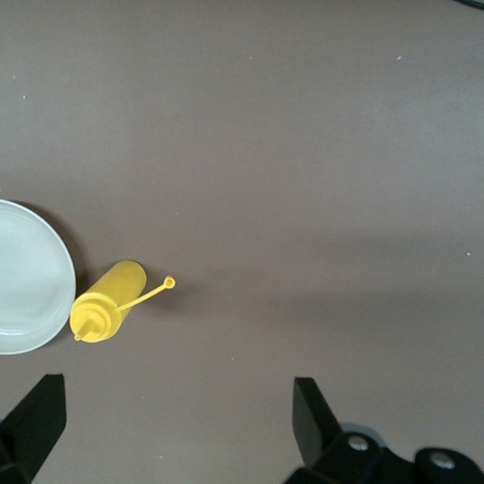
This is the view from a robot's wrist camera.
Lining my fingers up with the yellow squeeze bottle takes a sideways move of 8.5 cm left.
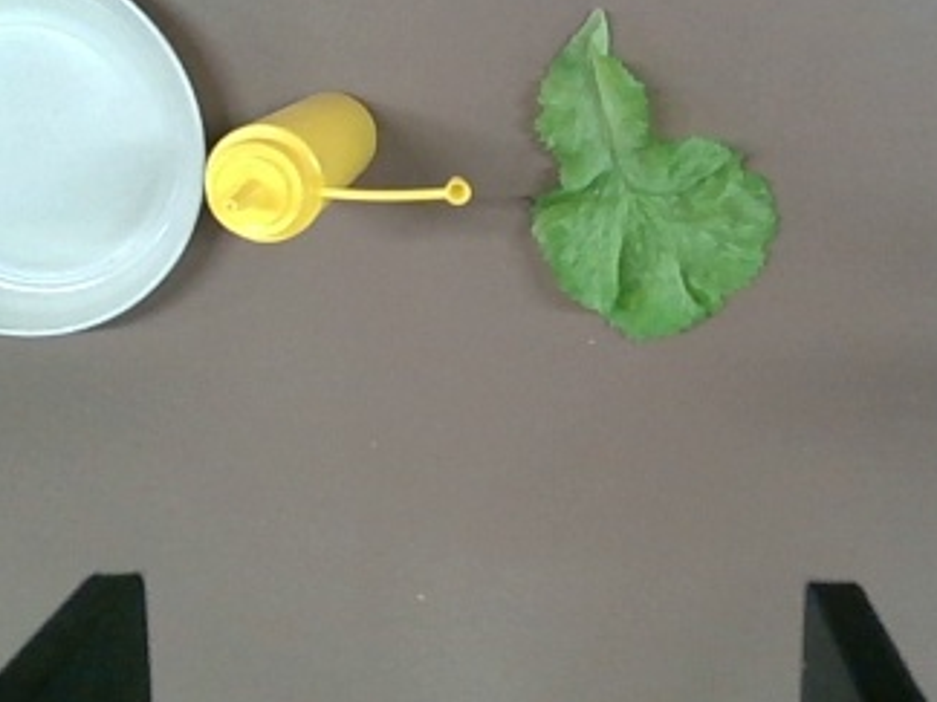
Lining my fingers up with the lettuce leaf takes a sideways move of 6.2 cm right.
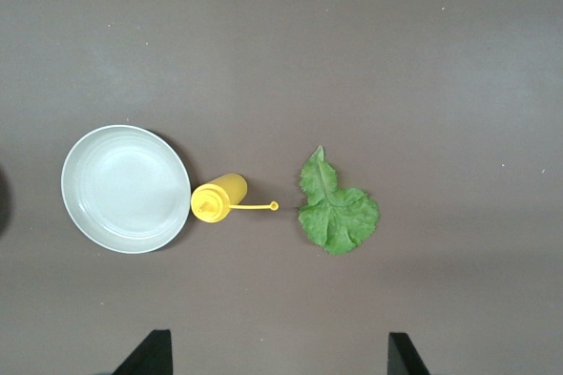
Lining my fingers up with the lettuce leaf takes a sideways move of 6.3 cm right.
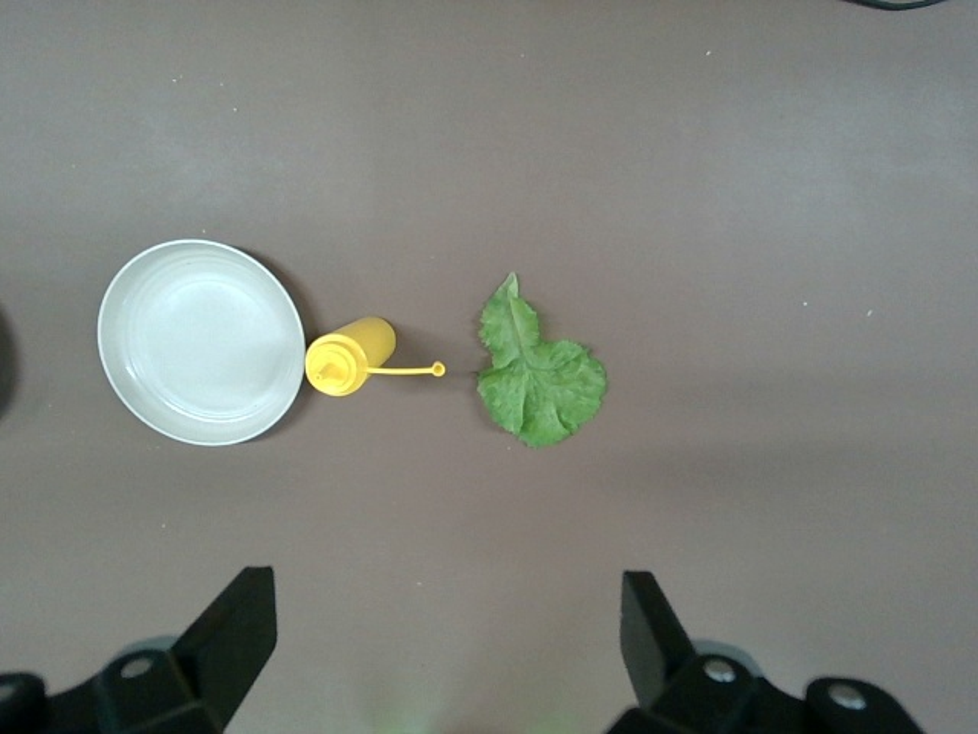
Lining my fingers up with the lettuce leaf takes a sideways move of 6.3 cm right.
